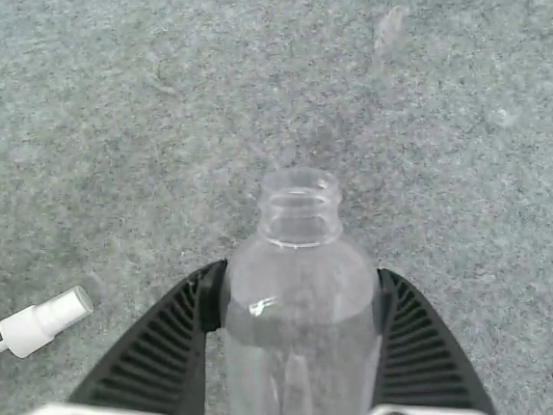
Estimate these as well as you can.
- Not the pixel distance, the real one: how far is the surface at (x=223, y=157) from the surface at (x=187, y=103)?
- 52 millimeters
- Not the pixel distance, the real one: how far is the surface at (x=24, y=367) from the surface at (x=537, y=309)?
- 292 millimeters
- Not the pixel distance, the real one: how far is the uncapped bottle near (x=302, y=315) from the surface at (x=13, y=0)?
- 380 millimeters
